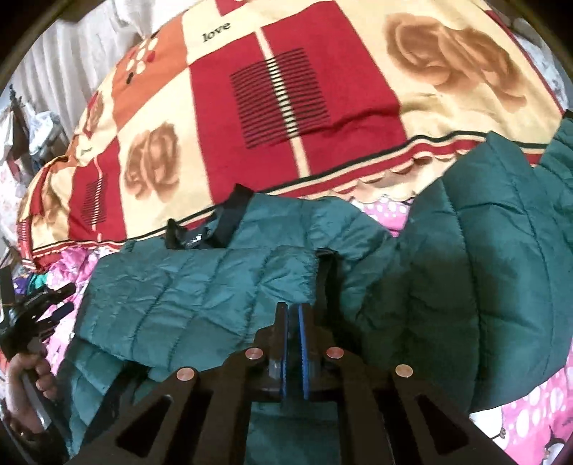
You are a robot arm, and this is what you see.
<question>Looking at this photo, what's the depth of the spot at column 415, row 260? Report lengths in centimetres. Format: JSON</question>
<answer>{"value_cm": 12.3}</answer>
<question>Guess how far the bed at column 286, row 107 is from the lens. Report lengths in centimetres. Format: JSON</question>
<answer>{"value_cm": 23.1}</answer>
<question>How far from the camera would you say the spot at column 408, row 275 is? Report lengths in centimetres. Format: JSON</question>
<answer>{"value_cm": 12.3}</answer>
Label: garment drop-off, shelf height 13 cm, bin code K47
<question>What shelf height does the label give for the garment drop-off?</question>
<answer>The label gives a shelf height of 13 cm.</answer>
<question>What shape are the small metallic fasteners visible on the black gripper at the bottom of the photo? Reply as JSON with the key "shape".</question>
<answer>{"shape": "round"}</answer>
<question>What is the depth value of the spot at column 233, row 176? Report lengths in centimetres. Format: JSON</question>
<answer>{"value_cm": 28.3}</answer>
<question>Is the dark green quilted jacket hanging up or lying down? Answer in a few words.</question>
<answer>Lying down, spread out</answer>
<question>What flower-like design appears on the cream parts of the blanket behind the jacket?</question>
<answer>Large brown roses are printed on the cream parts.</answer>
